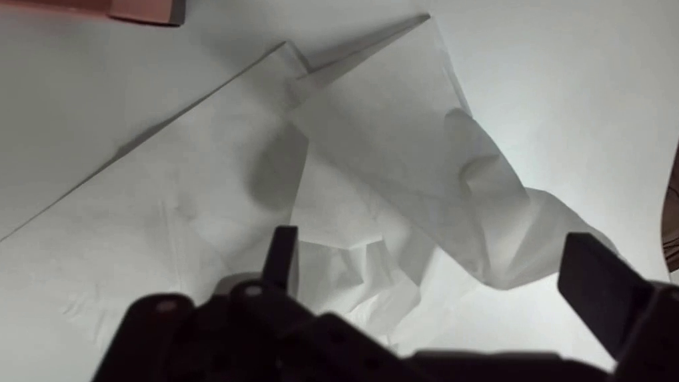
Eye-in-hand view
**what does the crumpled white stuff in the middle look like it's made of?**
Thin paper or tissue

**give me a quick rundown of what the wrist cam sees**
Creased and folded white sheets, like paper or tissue, lie on a pale surface. Dark gripper parts stick in along the bottom edge, and a reddish-pink object is cut off at the top left. A bit of something brown shows at the right edge.

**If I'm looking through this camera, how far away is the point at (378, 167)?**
11.3 inches.

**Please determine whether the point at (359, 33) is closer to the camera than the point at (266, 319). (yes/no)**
No.

